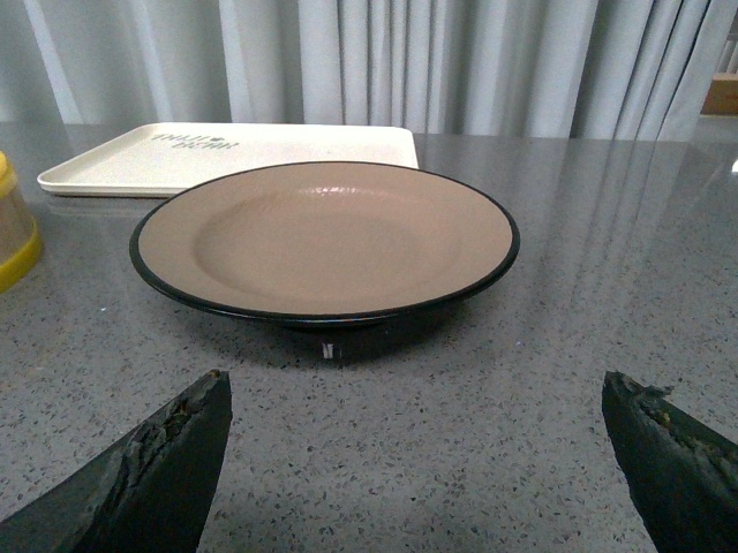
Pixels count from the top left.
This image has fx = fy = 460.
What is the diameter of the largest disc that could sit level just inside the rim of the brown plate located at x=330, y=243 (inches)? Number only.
7.8
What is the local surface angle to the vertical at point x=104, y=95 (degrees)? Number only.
2
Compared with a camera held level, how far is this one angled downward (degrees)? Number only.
30
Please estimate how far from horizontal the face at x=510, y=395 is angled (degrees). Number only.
0
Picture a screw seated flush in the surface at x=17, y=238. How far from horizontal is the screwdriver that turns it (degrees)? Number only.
1
